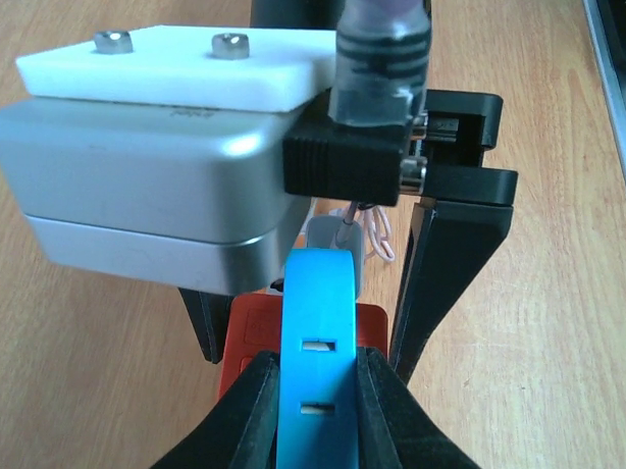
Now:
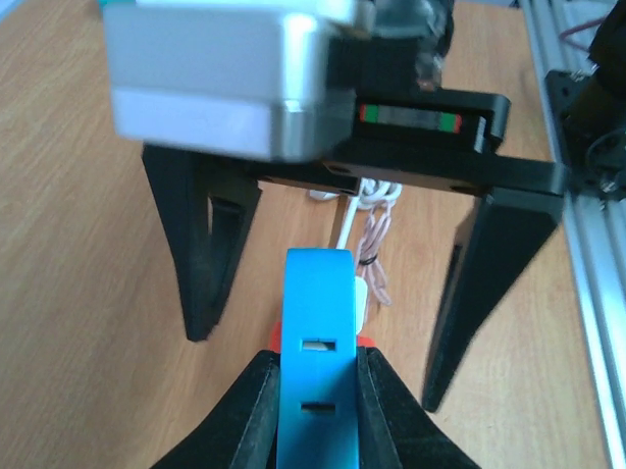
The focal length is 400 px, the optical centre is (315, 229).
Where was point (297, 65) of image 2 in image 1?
moved
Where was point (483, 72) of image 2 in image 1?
out of view
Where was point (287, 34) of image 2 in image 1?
moved
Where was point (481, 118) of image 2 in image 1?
moved
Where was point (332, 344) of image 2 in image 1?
moved
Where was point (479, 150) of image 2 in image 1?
moved
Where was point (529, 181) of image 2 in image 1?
moved
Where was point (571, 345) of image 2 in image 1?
out of view
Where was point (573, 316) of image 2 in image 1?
out of view
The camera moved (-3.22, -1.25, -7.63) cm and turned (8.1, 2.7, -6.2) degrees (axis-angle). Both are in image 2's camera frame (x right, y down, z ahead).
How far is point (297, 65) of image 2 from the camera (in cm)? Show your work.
In image 1: it moved, so can't triangulate
Estimated depth ≈ 6.2 cm
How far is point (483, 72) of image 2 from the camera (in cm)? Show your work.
In image 1: out of view, so can't triangulate
Estimated depth ≈ 51.3 cm
